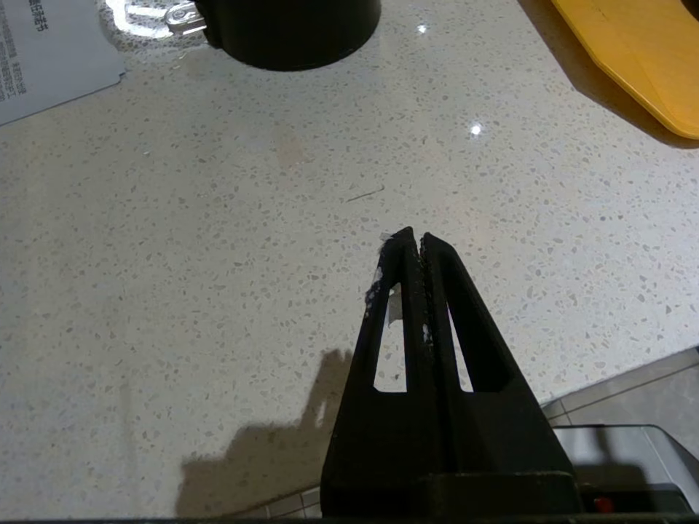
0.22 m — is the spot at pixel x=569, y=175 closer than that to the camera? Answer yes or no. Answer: no
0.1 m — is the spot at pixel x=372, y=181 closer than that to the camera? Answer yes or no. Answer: no
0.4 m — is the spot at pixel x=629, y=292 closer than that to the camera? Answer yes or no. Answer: yes
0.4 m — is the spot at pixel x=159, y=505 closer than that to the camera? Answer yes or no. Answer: yes
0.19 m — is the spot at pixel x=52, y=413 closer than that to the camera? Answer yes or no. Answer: no
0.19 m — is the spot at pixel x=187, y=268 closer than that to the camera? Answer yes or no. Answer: no
